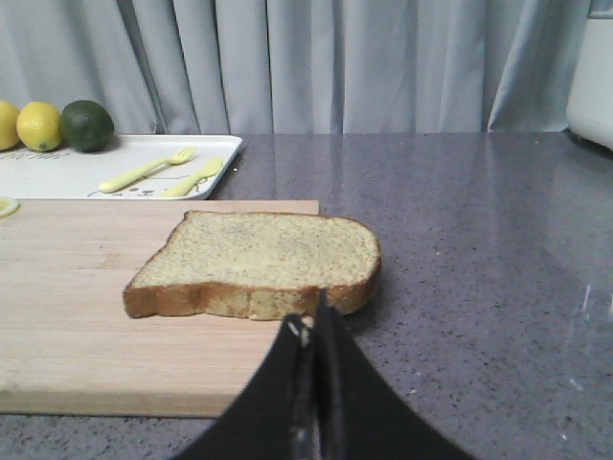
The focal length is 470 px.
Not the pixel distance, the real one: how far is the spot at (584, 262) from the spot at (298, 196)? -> 26.2cm
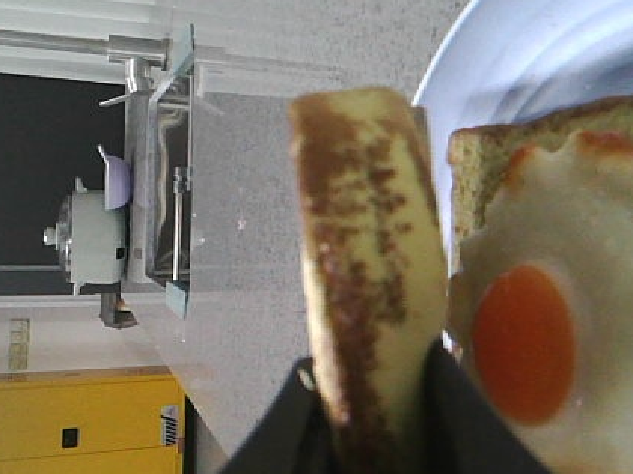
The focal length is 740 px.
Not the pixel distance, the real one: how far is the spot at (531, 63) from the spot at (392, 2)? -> 13.6cm
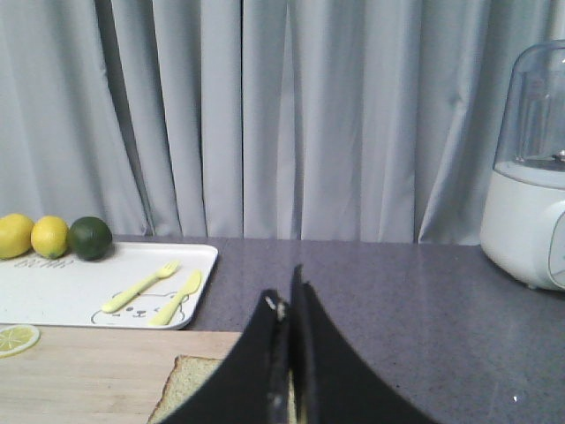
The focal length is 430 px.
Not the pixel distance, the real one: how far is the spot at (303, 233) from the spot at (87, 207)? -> 41.9cm
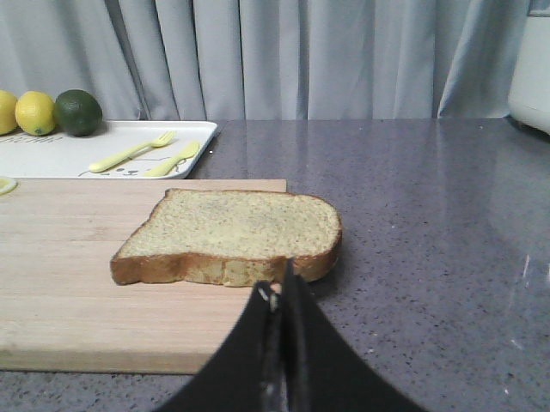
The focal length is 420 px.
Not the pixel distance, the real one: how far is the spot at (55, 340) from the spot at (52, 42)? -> 66.2cm
